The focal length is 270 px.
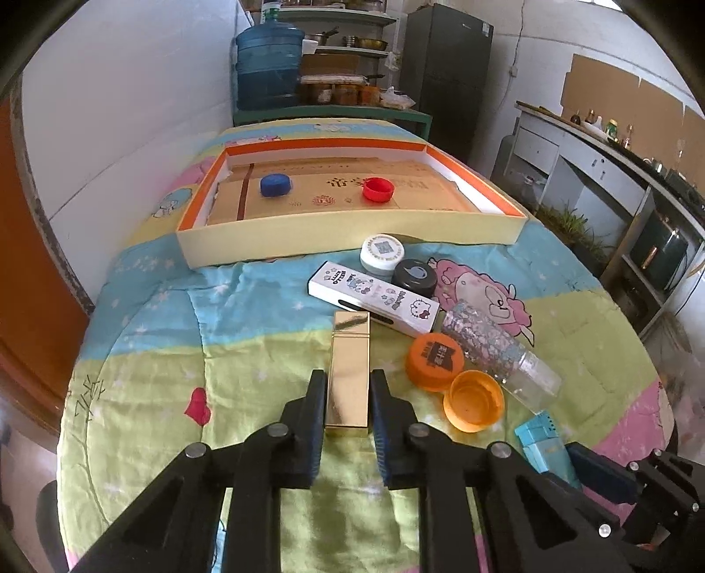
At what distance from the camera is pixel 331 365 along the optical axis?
0.12 meters

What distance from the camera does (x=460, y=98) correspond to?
1545mm

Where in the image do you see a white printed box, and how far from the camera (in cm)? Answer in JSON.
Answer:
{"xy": [375, 298], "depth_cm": 15.5}

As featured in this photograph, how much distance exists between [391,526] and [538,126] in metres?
1.62

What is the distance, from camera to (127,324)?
0.14m

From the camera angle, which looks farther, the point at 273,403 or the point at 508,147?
the point at 508,147

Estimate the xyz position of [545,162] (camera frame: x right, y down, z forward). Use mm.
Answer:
(999, -734, 955)

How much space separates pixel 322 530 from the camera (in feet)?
0.27

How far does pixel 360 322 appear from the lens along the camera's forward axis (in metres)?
0.13

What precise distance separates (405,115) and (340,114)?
0.27 m

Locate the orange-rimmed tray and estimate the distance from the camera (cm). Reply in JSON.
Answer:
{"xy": [344, 240], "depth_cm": 19.1}

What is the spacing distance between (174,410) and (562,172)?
1.60m

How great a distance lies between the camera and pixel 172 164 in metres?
0.31

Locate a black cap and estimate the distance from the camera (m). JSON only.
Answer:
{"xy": [414, 278], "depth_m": 0.167}

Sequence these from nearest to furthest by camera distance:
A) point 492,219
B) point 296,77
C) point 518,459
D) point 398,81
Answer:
point 518,459
point 492,219
point 296,77
point 398,81

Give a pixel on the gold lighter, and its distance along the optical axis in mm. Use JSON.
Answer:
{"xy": [348, 366], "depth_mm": 119}

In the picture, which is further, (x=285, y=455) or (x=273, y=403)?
(x=273, y=403)

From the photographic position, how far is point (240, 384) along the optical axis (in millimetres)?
122

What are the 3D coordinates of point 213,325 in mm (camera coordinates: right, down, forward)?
(-79, 10, 143)

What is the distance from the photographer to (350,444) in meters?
0.11

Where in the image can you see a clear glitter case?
(498, 348)

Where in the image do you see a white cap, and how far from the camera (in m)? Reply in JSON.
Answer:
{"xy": [381, 254], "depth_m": 0.179}

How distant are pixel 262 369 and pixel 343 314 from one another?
0.163ft
